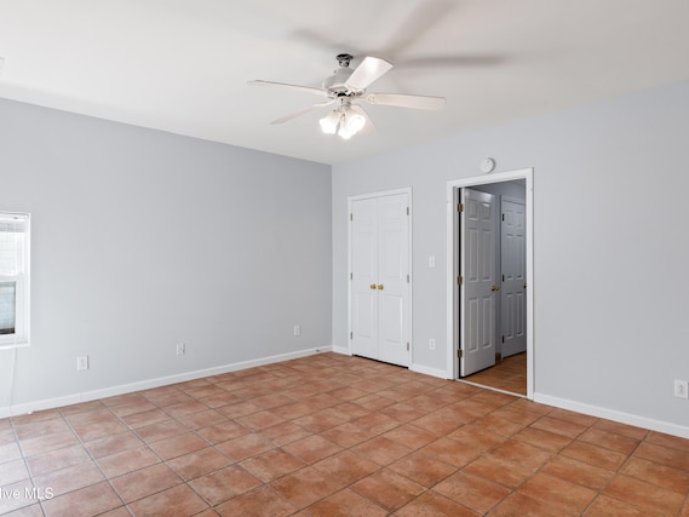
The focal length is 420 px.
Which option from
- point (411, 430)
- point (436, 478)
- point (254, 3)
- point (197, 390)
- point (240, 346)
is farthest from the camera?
point (240, 346)

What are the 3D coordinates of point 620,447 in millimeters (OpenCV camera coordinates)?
(1905, 1305, 2999)

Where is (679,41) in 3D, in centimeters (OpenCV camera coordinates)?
(197, -128, 257)

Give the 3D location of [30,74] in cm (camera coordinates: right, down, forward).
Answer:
(-222, -130, 293)

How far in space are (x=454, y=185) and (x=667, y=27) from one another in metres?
2.27

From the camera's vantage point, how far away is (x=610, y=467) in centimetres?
271

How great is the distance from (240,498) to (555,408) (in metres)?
2.79

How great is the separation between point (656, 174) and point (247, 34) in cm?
310

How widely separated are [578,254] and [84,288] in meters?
4.35

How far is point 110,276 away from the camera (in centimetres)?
394

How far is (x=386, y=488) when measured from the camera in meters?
2.45

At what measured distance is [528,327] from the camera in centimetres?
395

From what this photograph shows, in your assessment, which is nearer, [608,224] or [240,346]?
[608,224]

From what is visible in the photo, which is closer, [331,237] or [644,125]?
[644,125]

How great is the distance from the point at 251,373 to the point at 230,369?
9.9 inches

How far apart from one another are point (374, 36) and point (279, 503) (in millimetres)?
2645

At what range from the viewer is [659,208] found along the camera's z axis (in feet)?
10.7

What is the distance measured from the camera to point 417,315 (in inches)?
193

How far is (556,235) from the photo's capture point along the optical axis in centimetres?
378

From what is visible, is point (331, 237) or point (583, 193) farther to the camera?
point (331, 237)

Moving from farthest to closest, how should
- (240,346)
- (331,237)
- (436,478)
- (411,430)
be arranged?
(331,237) > (240,346) > (411,430) > (436,478)

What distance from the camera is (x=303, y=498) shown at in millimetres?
2332

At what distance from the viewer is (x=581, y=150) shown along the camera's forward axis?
3641 millimetres
